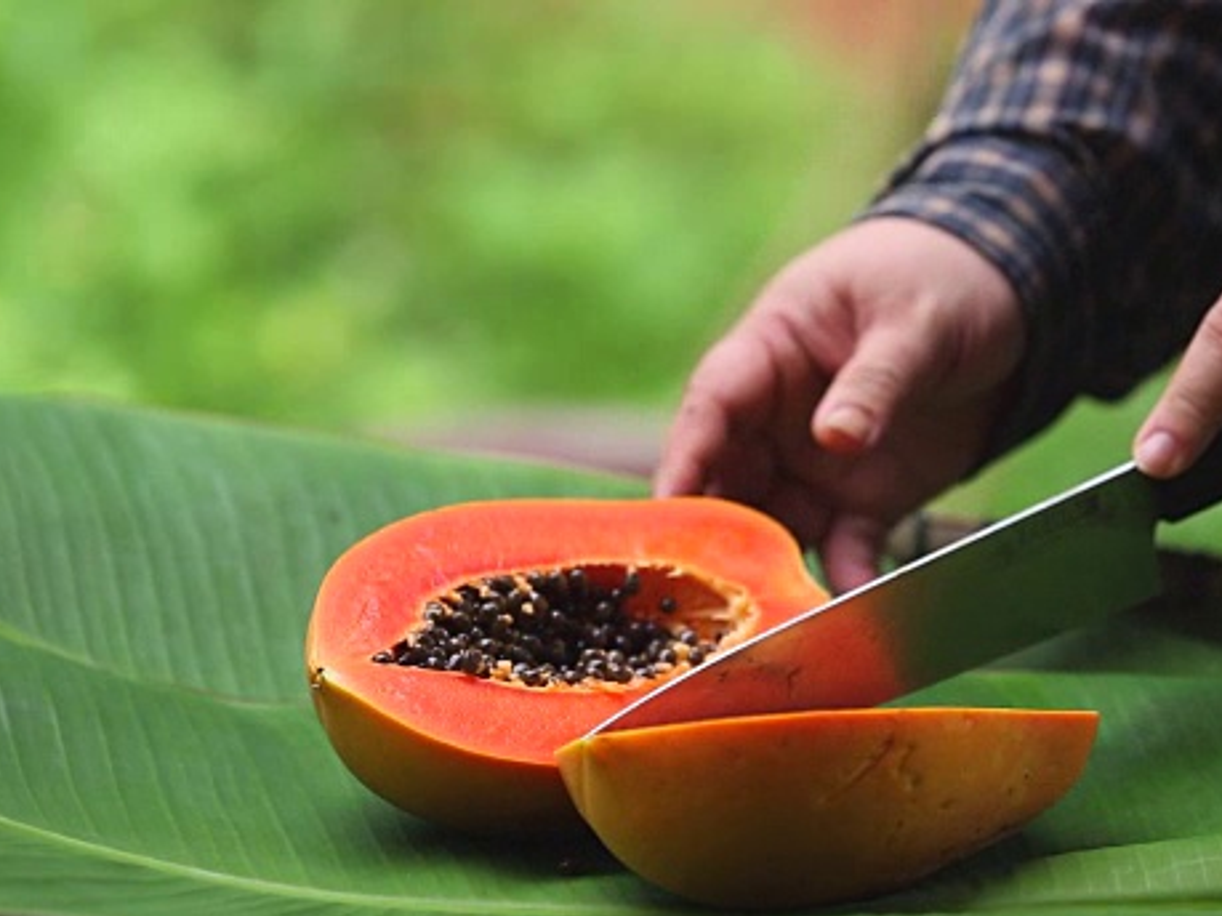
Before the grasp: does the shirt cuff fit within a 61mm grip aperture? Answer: No.
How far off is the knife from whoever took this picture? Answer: 1012mm.
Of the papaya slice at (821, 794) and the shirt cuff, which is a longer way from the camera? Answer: The shirt cuff.
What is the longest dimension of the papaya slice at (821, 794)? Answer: 138mm.
